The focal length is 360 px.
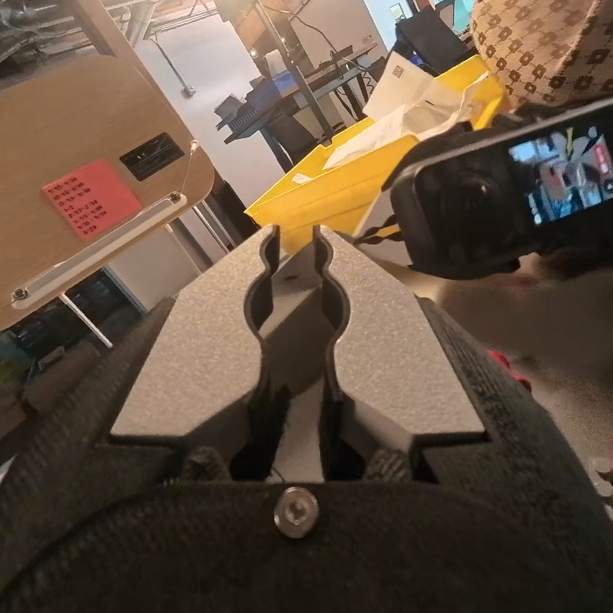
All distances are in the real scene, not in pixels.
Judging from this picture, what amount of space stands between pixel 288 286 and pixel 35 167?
1.073ft

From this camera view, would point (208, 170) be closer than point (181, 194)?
No

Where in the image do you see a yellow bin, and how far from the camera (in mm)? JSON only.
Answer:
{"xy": [337, 189], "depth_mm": 381}

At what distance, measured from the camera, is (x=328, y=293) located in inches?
4.18

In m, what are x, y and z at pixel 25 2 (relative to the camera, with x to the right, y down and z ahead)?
(-2.024, -2.197, 2.326)

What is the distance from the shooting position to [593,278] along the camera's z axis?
0.20m

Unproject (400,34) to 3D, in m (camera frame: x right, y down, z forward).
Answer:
(0.515, -1.506, 1.835)

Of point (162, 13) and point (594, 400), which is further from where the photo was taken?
point (162, 13)

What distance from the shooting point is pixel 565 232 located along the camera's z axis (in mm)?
136

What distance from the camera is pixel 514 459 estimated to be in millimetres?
65

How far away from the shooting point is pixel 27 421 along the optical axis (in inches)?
96.88

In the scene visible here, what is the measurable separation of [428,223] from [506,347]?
10.8 cm

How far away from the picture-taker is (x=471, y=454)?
0.07 meters

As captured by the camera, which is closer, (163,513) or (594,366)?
(163,513)

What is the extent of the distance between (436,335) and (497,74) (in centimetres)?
45.6

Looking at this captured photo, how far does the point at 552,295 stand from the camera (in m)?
0.21

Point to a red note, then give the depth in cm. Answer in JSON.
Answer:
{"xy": [93, 199], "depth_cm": 41.5}

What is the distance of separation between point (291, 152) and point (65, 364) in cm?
224.5

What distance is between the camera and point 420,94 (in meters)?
0.43
